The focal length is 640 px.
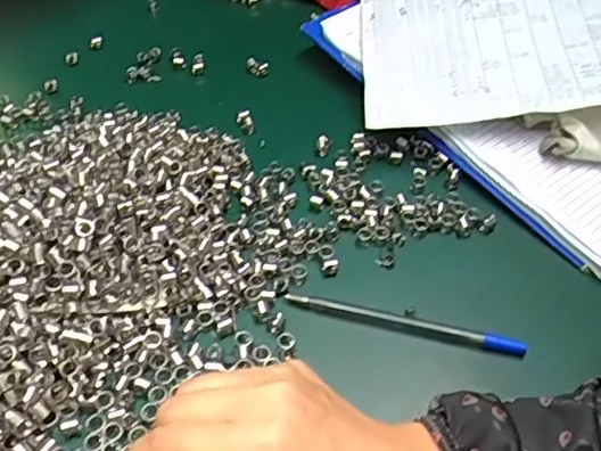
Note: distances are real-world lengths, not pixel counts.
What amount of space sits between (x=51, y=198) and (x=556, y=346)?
328 millimetres

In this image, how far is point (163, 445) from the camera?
0.232 metres

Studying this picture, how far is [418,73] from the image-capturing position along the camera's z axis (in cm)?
48.1

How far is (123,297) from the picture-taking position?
1.214 ft

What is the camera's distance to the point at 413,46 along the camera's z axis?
0.493 metres

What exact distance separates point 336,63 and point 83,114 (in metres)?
0.209

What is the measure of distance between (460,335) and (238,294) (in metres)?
0.134

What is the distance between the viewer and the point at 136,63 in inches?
22.00

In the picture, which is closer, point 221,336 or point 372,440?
point 372,440

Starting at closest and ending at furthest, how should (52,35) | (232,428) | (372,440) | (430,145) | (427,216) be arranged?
(232,428)
(372,440)
(427,216)
(430,145)
(52,35)

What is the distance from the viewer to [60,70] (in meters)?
0.563

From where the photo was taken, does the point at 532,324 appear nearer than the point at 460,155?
Yes

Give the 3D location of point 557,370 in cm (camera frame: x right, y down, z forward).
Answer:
(16.3, 9.2, 40.4)

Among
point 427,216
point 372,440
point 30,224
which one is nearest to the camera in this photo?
point 372,440

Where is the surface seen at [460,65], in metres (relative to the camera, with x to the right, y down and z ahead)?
(0.121, -0.121, 0.481)

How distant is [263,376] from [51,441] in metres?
0.135

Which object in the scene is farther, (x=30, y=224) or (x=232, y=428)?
(x=30, y=224)

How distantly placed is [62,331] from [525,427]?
0.242 metres

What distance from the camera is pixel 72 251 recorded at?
0.364m

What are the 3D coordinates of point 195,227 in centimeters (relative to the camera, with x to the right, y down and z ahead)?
(-6.8, 0.1, 41.1)

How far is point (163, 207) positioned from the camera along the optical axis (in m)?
0.413

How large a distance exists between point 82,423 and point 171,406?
102 millimetres

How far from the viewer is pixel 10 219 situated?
374 millimetres
